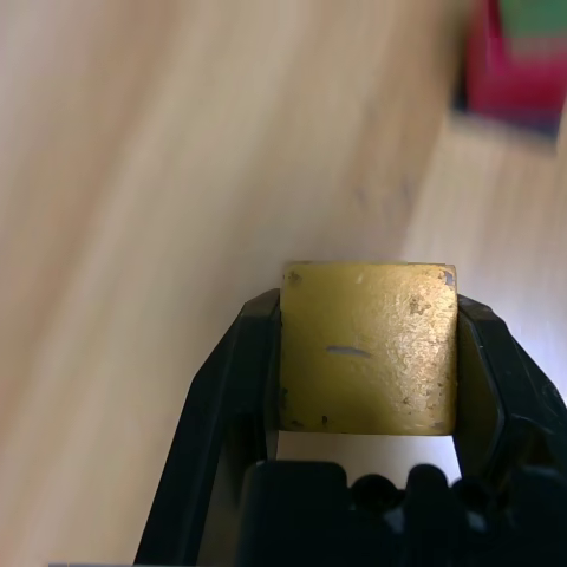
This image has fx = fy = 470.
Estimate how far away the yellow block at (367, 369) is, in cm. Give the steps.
Actual size: about 3.9 cm
Edge pixels: (367, 262), (367, 434)
Apparent size = 434 - 262 = 172 px
Distance = focal length * actual size / apparent size = 470 * 3.9 / 172 = 10.7 cm
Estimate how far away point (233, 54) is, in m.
0.216
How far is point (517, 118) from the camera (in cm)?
19.5
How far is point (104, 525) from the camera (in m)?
0.185
